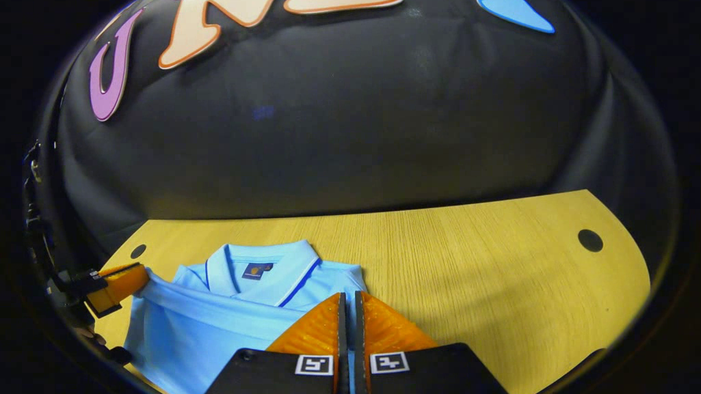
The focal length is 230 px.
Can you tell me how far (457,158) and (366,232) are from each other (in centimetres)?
18.4

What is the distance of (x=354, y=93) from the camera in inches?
9.58

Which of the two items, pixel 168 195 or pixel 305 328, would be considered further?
pixel 168 195

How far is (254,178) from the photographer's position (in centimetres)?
31.6

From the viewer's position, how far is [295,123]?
0.267 m

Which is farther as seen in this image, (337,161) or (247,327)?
(337,161)

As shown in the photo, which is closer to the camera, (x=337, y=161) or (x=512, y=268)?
(x=512, y=268)

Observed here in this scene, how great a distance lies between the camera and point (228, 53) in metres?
0.197

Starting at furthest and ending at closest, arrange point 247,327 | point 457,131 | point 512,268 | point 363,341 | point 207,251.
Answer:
point 207,251 > point 457,131 > point 512,268 > point 247,327 > point 363,341

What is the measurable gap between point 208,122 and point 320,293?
1.002ft

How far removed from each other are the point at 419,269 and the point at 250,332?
20.4cm

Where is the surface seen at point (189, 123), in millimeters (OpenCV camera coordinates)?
(-250, -130, 252)

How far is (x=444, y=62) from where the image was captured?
0.211m

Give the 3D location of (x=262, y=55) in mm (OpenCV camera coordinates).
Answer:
(-113, -206, 207)

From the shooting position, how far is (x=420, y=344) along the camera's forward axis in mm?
73

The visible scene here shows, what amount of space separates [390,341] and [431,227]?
24.4cm

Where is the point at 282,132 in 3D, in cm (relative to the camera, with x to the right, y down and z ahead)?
(-9.2, -9.8, 27.4)

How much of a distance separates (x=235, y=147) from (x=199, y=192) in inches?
5.34

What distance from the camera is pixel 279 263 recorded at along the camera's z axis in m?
0.260

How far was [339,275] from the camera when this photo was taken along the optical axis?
0.227 m

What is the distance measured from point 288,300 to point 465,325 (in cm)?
19.1

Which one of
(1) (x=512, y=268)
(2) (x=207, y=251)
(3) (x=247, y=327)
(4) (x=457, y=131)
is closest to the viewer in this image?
(3) (x=247, y=327)

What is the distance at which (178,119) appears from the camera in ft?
0.796
